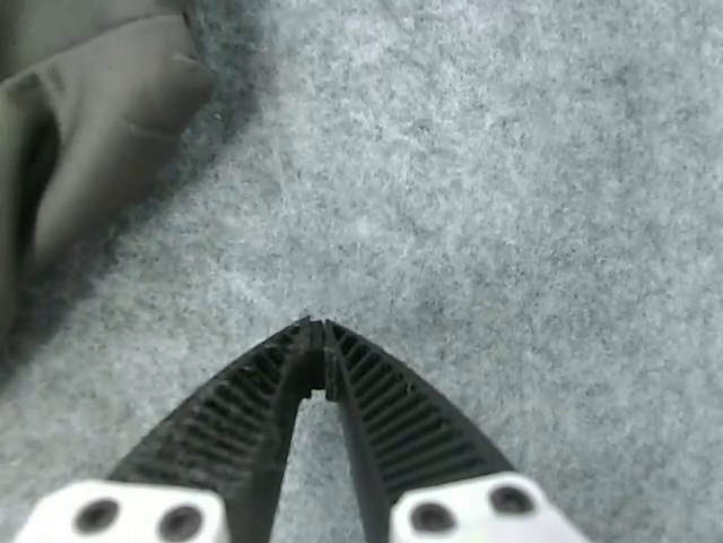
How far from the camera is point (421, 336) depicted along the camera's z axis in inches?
6.06

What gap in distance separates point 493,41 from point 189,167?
0.10 meters

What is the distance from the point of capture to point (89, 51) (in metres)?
0.12

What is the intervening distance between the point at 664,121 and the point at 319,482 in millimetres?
156

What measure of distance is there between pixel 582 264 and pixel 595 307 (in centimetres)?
1.4

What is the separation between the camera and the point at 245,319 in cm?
14.9

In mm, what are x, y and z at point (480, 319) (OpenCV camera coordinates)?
(38, 17, 156)

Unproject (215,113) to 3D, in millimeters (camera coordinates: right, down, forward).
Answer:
(-41, -44, 152)

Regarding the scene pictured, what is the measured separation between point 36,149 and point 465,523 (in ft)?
0.42

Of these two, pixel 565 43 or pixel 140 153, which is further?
pixel 565 43

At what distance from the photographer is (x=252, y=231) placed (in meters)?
0.15

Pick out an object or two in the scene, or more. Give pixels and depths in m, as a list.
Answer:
- shirt (80, 125): 0.123 m

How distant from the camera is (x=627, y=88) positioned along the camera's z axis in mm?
164

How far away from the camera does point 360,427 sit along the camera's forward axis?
9.8cm

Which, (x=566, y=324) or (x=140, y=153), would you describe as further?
(x=566, y=324)

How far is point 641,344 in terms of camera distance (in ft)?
0.53

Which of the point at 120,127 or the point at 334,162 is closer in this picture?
the point at 120,127

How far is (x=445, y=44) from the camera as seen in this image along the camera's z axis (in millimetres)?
159
